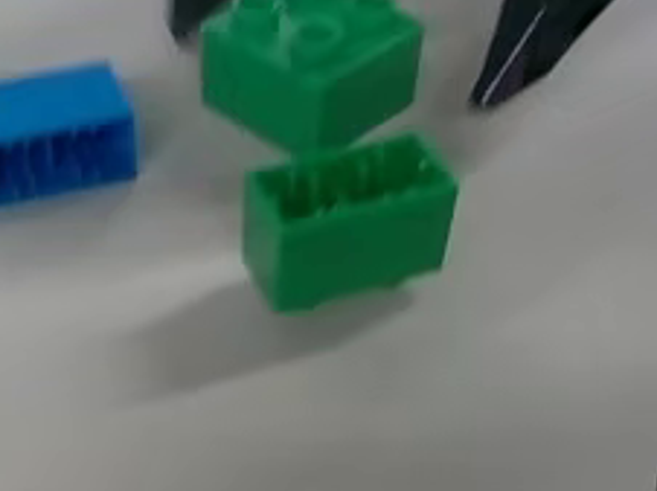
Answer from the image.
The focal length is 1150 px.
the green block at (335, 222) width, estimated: 0.023 meters
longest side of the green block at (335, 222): 0.035 meters
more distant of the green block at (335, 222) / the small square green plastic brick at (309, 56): the small square green plastic brick
